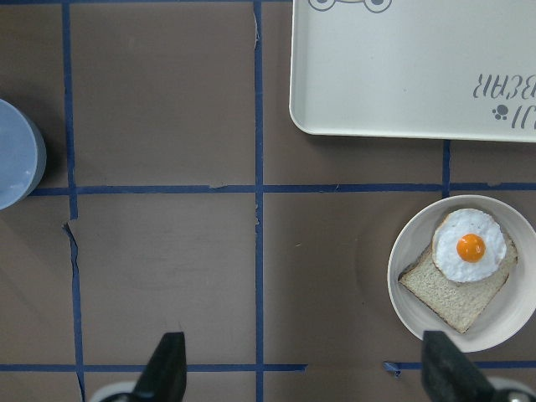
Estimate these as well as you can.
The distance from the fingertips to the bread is 40.6cm.
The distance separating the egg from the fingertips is 38.9cm.
